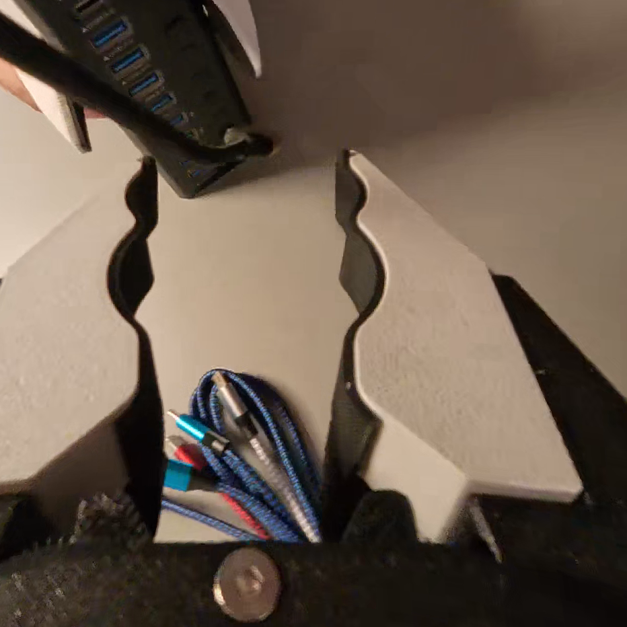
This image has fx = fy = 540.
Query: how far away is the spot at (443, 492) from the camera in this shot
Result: 7.1 centimeters
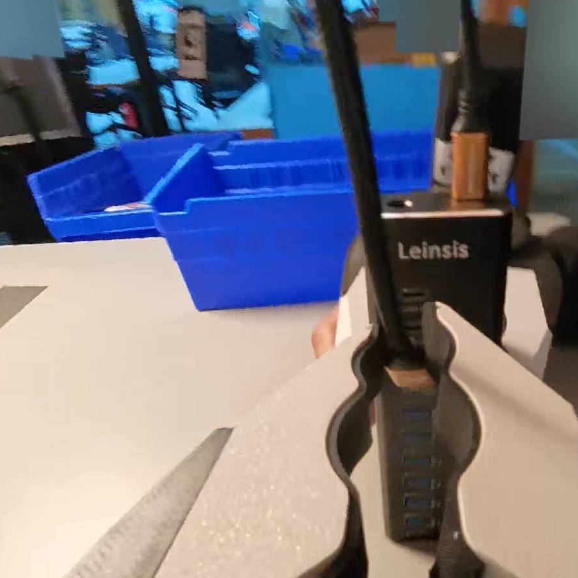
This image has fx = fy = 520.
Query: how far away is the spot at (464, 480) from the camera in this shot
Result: 7.5 centimeters
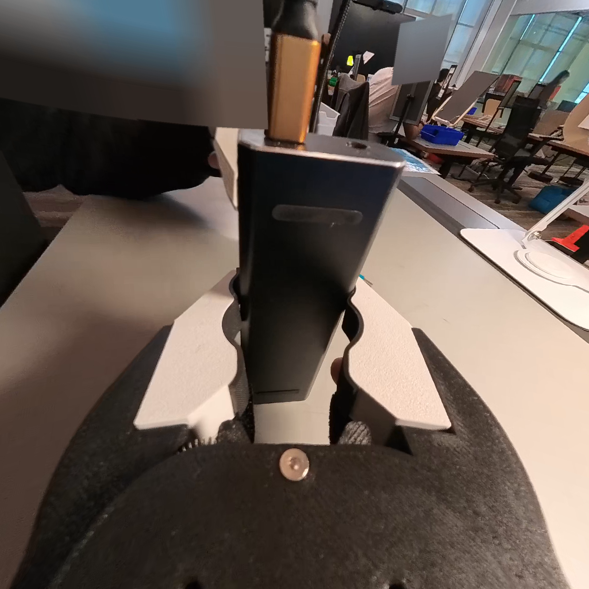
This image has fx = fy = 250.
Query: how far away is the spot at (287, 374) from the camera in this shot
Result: 13.9 centimeters
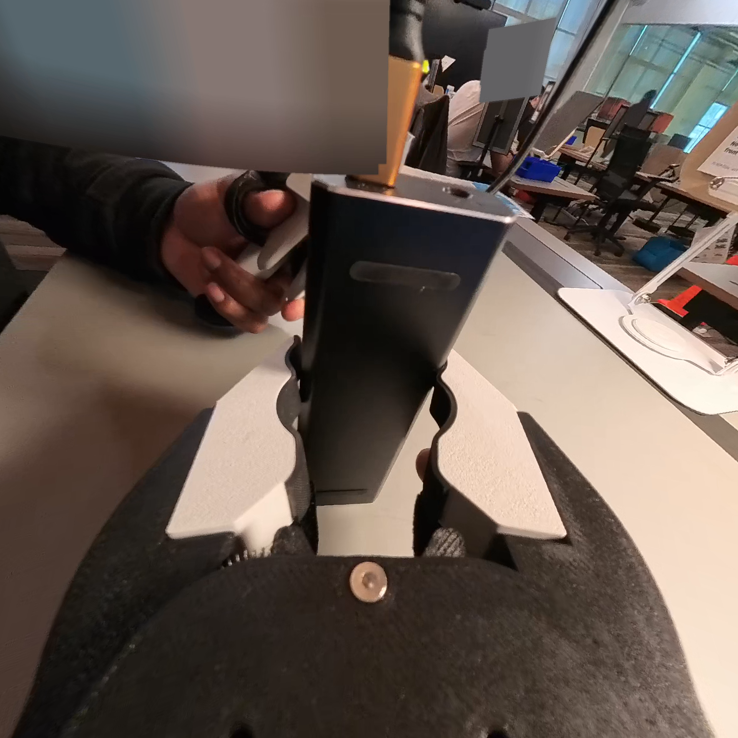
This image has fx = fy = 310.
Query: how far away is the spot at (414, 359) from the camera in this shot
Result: 10.1 centimeters
